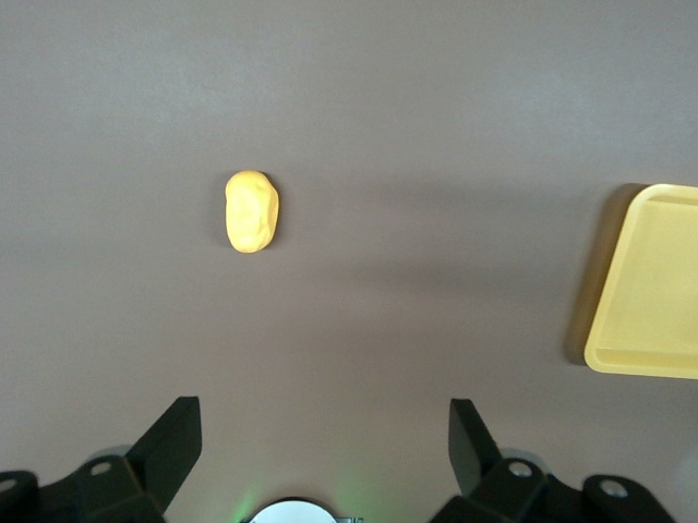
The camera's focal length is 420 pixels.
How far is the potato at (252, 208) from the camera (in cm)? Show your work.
True size ~ 9.1 cm
Edge pixels: (252, 170), (252, 252)
Size in pixels = 252 - 170 = 82 px
Depth = focal length * true size / size in pixels = 420 * 9.1 / 82 = 46.6 cm
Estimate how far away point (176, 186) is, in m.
0.502
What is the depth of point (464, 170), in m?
0.509
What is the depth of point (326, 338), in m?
0.564
